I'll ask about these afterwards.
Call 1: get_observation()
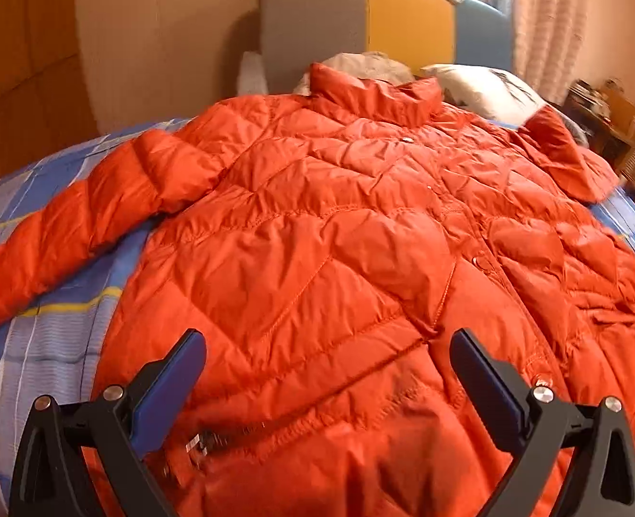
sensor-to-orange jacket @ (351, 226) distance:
18 cm
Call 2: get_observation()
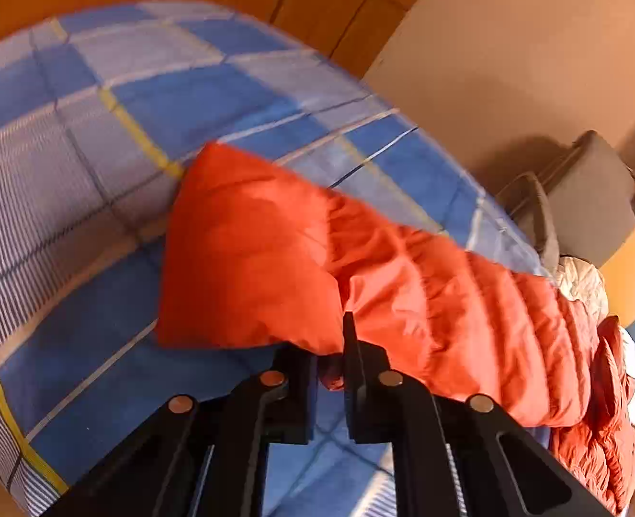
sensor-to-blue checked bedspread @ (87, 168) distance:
12 cm
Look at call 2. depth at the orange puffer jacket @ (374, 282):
14 cm
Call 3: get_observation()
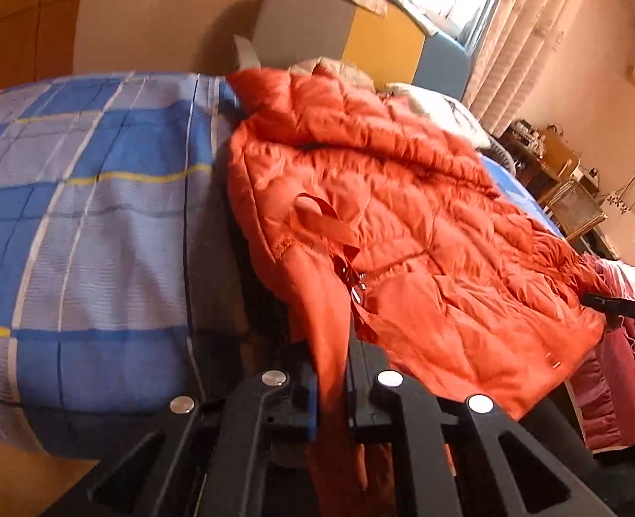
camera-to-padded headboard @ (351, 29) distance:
90 cm
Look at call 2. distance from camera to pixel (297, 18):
64 cm
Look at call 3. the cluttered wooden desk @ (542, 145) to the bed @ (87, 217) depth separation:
145 cm
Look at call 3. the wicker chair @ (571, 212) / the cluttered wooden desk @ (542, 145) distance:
75 cm
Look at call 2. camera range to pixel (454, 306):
16 cm
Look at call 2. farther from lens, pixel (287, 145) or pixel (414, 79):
pixel (414, 79)
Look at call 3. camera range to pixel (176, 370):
14 cm
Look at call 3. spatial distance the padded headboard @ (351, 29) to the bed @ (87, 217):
117 cm
